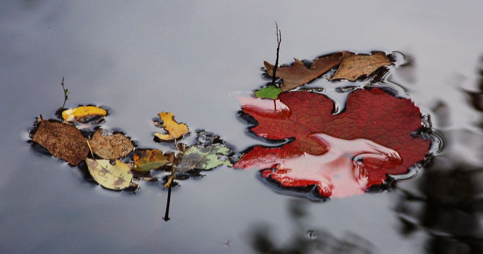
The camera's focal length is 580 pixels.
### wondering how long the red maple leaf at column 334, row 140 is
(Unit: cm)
It comes to about 11.9 centimetres.

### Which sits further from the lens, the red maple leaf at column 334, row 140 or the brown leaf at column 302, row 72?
The brown leaf is farther.

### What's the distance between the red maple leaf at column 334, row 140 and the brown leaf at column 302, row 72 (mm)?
Approximately 76 millimetres.

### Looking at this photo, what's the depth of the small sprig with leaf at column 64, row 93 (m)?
0.403 metres, roughly.

